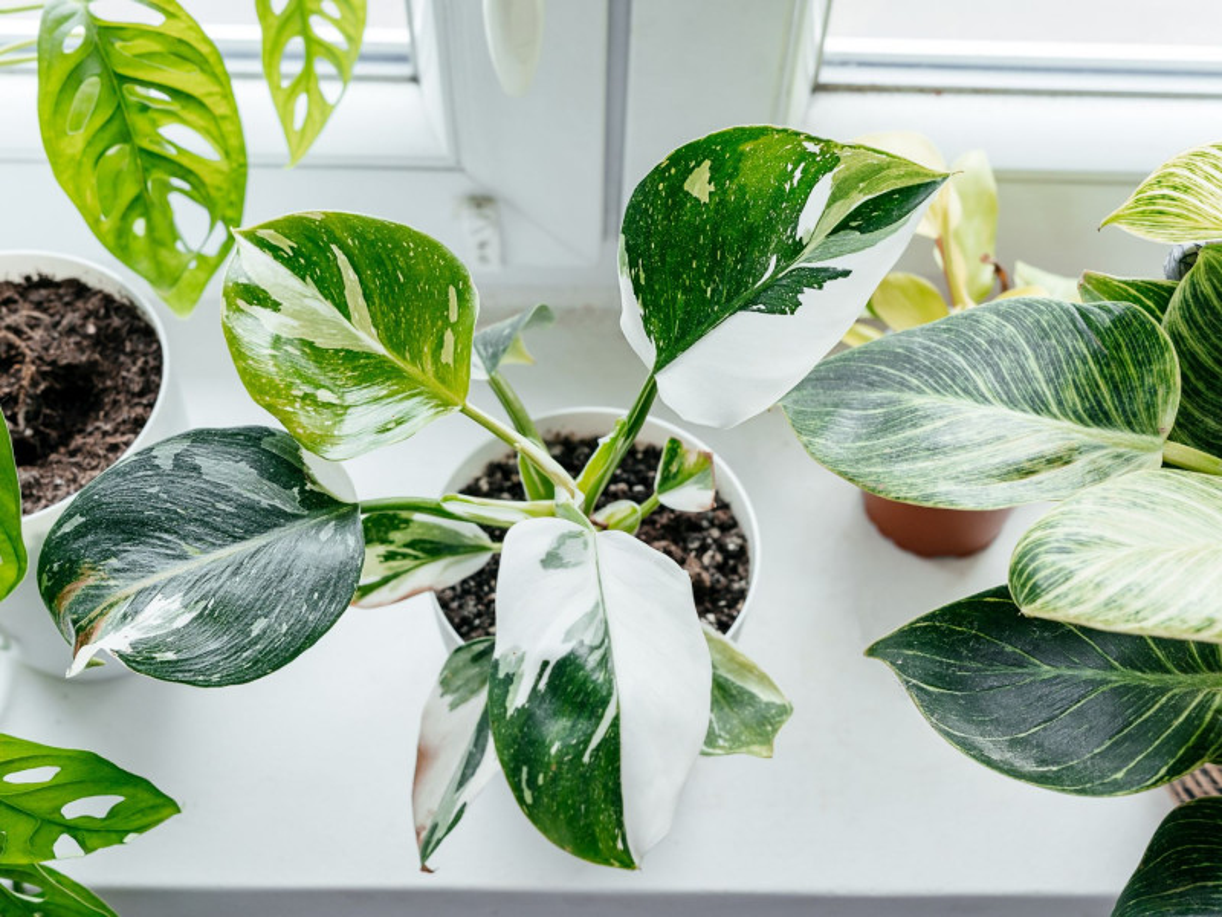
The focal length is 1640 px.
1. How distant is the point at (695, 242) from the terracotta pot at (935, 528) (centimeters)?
around 30.6 cm
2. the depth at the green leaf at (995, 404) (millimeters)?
around 581 mm
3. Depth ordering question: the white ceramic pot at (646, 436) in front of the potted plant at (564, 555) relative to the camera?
no
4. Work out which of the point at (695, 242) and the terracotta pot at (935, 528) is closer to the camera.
the point at (695, 242)
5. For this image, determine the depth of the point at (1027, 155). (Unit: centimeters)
around 82.0 cm
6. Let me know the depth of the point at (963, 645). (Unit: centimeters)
around 59.8 cm
